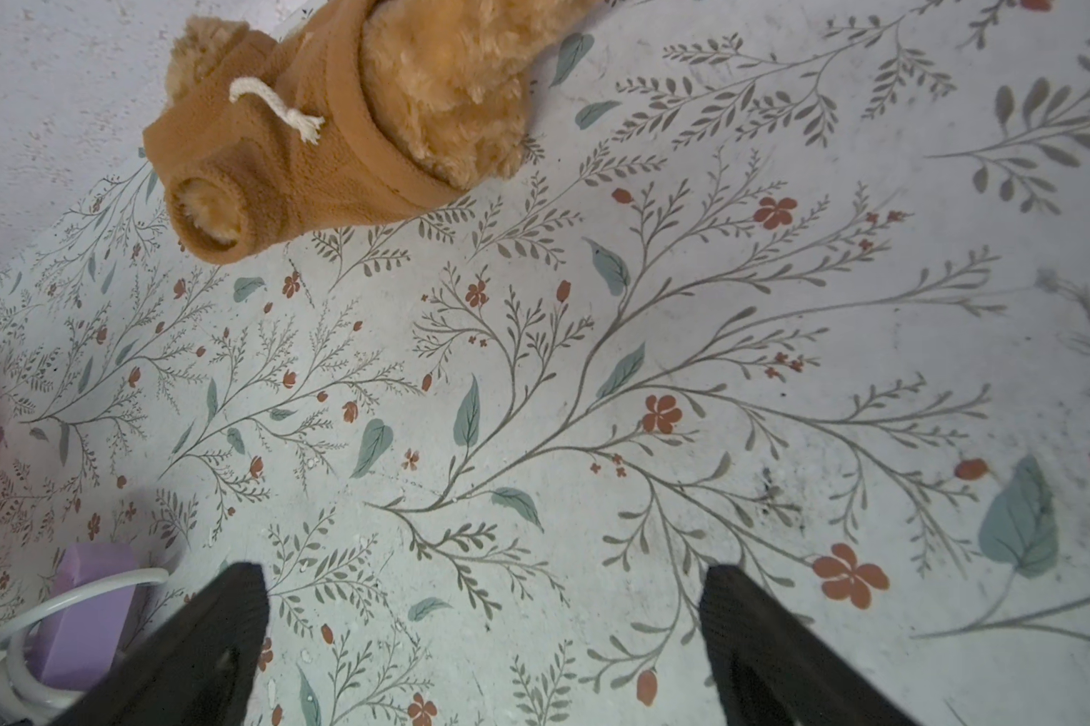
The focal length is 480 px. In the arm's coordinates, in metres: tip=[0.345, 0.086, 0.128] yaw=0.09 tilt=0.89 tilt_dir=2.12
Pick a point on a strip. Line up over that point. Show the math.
Strip: pixel (88, 600)
Spot straight below the gripper: (622, 540)
Error right in the image ≈ -0.290 m
Error up in the image ≈ -0.041 m
Image right, in the arm's axes = (cos(yaw), sin(yaw)) = (cos(0.09), sin(0.09)) = (0.996, 0.090)
Image up, in the arm's axes = (-sin(yaw), cos(yaw)) = (-0.090, 0.996)
Move = error right × image right + error up × image up = -0.290 × (0.996, 0.090) + (-0.041) × (-0.090, 0.996) = (-0.285, -0.067) m
New position = tip + move = (0.345, 0.086) + (-0.285, -0.067) = (0.060, 0.019) m
Length of the move = √((-0.285)² + (-0.067)²) = 0.293 m
Already lined up (within 0.02 m)? 0.293 ≥ 0.02, so no
